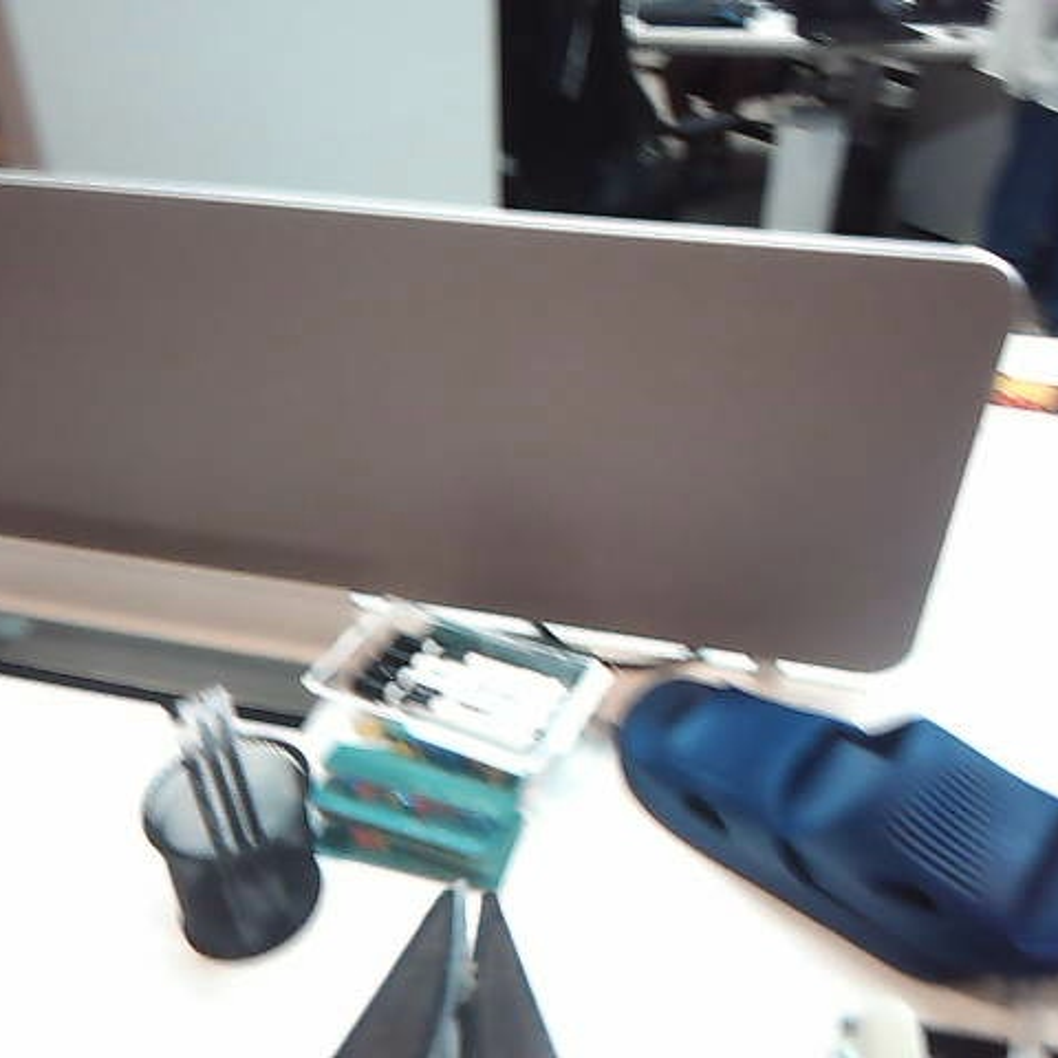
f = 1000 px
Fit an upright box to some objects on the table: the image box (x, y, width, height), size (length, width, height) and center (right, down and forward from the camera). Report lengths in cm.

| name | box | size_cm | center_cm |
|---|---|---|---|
| black mesh pen holder | [143, 738, 179, 221] | [8.6, 7.4, 9.4] | [-16.3, 18.9, 58.6] |

